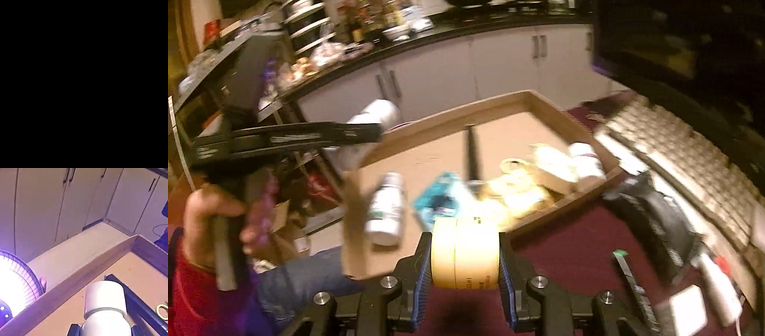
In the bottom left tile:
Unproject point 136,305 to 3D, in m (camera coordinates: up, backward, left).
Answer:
(-0.066, -0.213, -0.066)

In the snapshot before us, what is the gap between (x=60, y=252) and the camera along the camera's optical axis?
4.742 ft

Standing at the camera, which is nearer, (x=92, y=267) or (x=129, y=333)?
(x=129, y=333)

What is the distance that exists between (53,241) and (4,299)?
87.7 cm

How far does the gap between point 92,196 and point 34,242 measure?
623mm

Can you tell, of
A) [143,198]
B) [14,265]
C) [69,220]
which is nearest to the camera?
[14,265]

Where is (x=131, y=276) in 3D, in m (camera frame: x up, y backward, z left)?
(-0.040, -0.290, -0.078)

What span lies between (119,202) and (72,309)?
170.6cm

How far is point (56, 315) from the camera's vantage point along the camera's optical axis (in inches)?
8.01

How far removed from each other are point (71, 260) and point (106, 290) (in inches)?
50.60

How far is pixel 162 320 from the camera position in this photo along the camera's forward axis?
192mm

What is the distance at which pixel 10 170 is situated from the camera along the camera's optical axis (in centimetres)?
72.6

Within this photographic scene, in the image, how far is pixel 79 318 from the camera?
208 mm

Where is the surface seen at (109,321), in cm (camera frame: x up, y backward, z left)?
(-4.0, -10.0, -1.4)

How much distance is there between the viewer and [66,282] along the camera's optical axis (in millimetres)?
205

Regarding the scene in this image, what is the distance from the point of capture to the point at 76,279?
0.22m

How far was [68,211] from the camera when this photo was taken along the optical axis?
4.364 ft

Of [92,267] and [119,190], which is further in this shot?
[119,190]

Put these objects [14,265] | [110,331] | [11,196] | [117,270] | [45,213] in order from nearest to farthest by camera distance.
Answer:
[110,331] < [117,270] < [14,265] < [11,196] < [45,213]

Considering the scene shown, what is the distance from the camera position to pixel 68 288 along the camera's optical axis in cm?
21.3

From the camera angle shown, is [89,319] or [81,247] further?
[81,247]

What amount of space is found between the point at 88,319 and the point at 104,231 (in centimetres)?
176.2

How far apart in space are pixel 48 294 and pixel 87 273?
0.07 m
